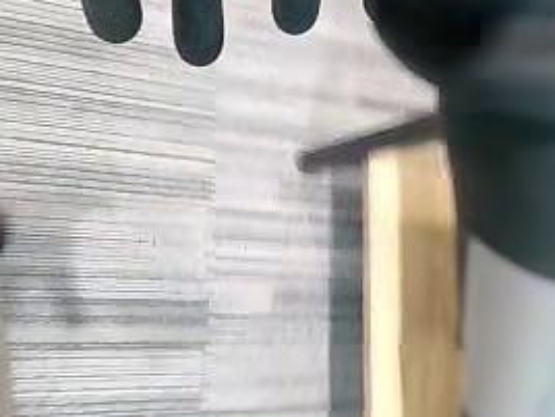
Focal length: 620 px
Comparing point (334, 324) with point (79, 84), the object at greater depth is point (334, 324).
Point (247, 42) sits 0.650 m from the camera.
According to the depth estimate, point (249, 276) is 0.638 m from the camera.
